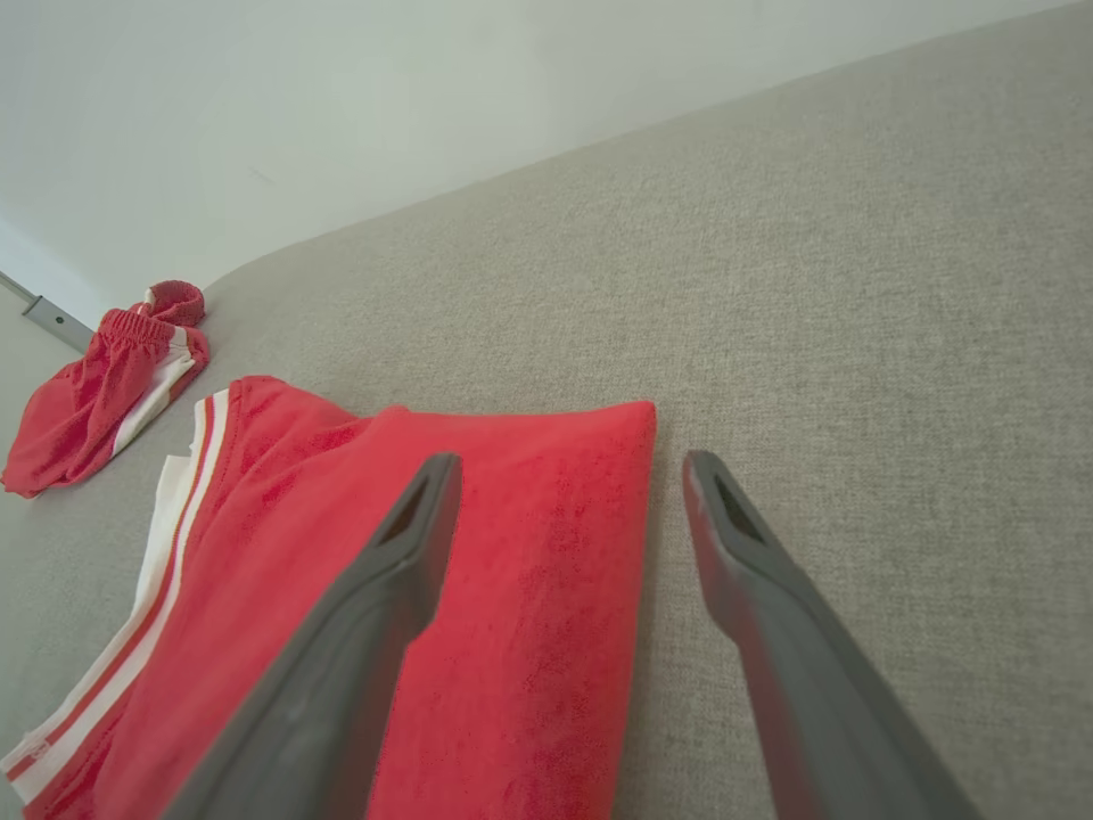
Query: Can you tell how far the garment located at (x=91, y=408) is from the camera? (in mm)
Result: The depth is 338 millimetres.
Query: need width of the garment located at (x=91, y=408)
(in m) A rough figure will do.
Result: Approximately 0.06 metres.
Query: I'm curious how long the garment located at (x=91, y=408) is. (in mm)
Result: Around 187 millimetres, longest side.
